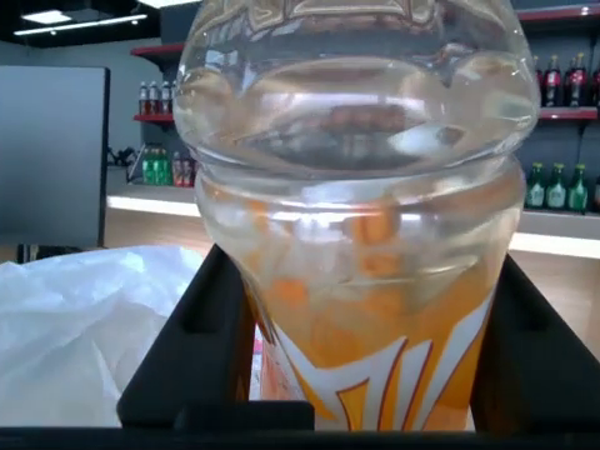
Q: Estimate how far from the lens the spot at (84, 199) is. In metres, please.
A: 0.645 metres.
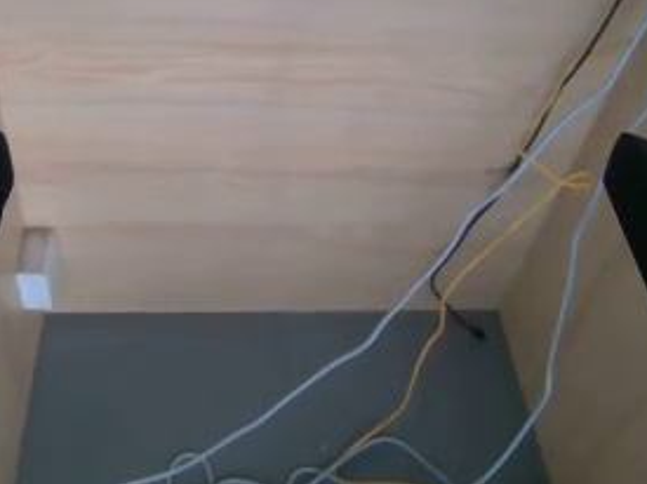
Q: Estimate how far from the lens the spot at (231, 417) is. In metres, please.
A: 1.090 metres.
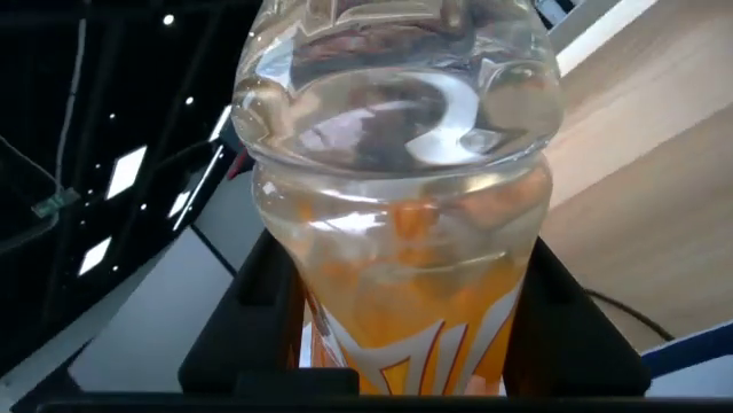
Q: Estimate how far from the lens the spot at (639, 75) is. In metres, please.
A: 0.396 metres.
